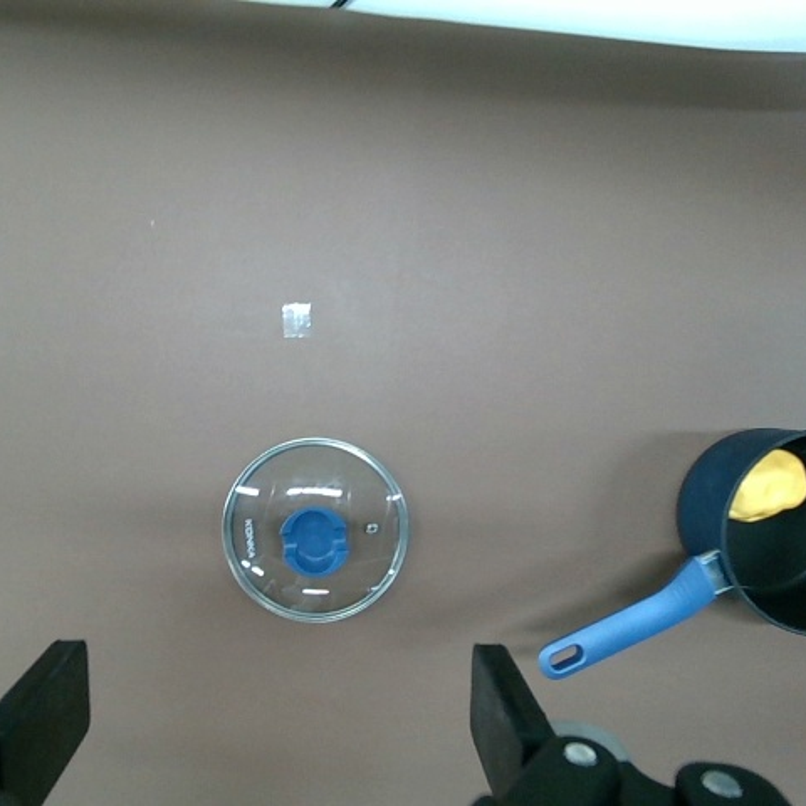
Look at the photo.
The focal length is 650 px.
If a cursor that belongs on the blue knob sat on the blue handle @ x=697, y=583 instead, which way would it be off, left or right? Right
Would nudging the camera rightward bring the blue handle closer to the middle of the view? Yes
